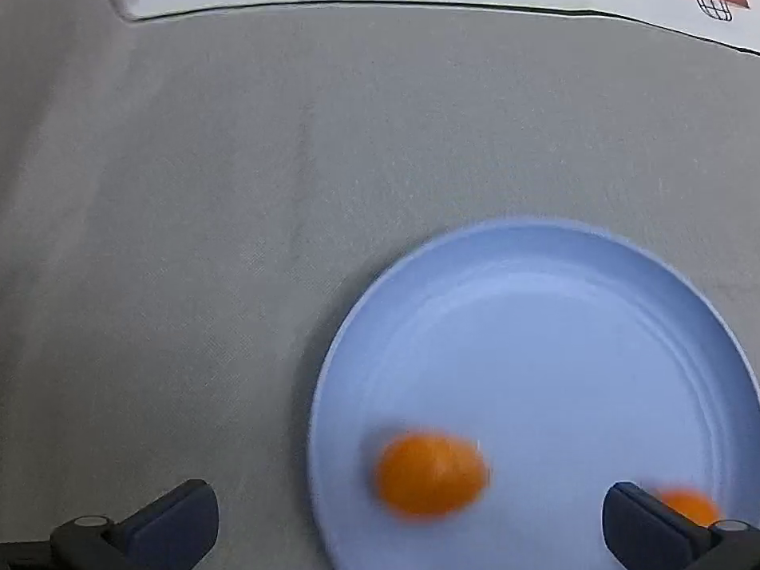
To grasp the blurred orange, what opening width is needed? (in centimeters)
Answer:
It's about 4.4 cm across.
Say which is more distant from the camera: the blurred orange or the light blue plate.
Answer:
The light blue plate is farther.
